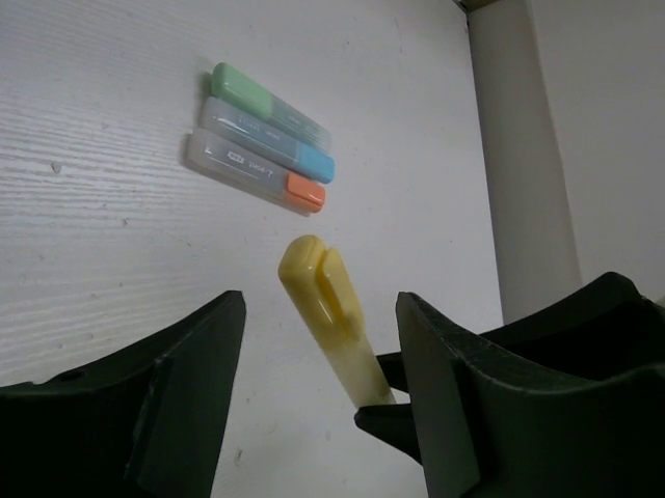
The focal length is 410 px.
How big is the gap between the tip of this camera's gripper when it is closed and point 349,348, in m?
0.026

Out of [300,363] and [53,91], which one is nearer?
[53,91]

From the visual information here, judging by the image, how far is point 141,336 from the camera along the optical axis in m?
0.222

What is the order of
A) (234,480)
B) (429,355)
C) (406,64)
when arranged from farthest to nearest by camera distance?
1. (406,64)
2. (234,480)
3. (429,355)

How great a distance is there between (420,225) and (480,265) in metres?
0.201

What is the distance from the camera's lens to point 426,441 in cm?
10.9

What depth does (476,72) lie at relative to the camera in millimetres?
757

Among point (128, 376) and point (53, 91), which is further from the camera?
point (53, 91)

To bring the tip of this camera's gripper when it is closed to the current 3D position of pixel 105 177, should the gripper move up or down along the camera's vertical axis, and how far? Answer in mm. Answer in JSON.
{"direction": "up", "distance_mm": 57}

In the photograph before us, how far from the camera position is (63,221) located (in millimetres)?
198

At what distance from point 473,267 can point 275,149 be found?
418 mm

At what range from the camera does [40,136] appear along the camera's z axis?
0.193 meters

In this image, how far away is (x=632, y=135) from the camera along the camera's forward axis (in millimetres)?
616

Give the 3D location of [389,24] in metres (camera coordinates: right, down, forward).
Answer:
(0.063, -0.273, 0.477)

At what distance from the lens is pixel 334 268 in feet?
0.472

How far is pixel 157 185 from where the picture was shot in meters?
0.237

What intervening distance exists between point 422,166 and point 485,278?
0.244 m

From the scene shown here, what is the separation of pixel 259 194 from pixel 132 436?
0.241 m

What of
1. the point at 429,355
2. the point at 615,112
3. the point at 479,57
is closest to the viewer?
the point at 429,355

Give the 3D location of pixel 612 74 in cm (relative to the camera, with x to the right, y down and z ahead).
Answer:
(42.8, -27.9, 62.1)

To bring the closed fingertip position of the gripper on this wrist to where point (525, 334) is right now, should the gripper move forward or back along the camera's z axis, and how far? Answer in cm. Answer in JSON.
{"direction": "forward", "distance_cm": 2.8}

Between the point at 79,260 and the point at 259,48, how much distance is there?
8.15 inches

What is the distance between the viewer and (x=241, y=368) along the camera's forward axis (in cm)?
27.1

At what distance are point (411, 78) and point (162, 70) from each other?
35.0cm

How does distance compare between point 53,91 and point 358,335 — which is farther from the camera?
point 53,91

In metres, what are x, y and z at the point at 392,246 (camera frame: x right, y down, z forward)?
(0.060, -0.009, 0.434)

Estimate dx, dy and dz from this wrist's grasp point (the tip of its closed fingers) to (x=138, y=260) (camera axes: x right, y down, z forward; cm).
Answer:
(-10.3, -1.3, 7.5)
